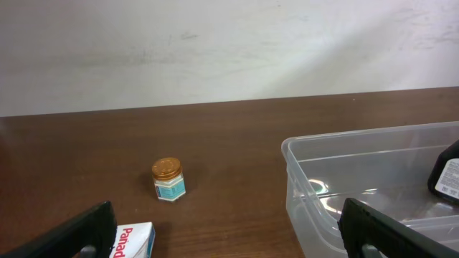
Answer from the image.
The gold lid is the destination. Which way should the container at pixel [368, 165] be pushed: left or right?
Left.
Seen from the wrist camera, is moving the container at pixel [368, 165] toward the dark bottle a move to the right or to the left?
Right.
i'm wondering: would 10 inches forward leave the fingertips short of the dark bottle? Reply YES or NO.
NO.
